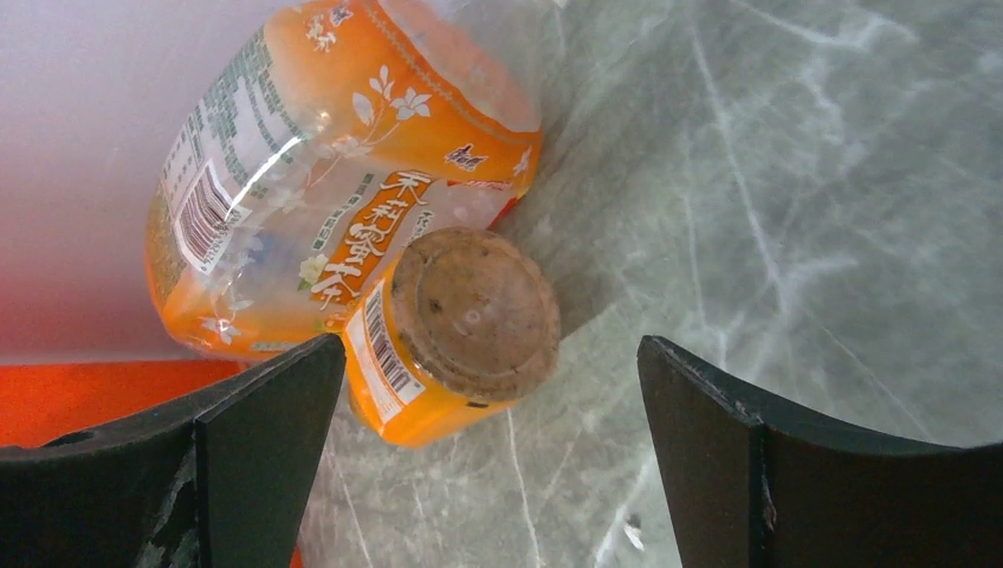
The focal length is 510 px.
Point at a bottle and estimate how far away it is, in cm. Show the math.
Position in the image: (451, 336)
Edge pixels: (406, 248), (482, 417)
Apparent size = √((482 − 406)² + (417 − 248)²) = 185 px
Real size ≈ 5.8 cm
Distance = focal length × real size / apparent size = 510 × 5.8 / 185 = 16.0 cm
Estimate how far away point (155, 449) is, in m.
0.071
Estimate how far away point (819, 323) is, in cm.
14.7
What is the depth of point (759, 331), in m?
0.158
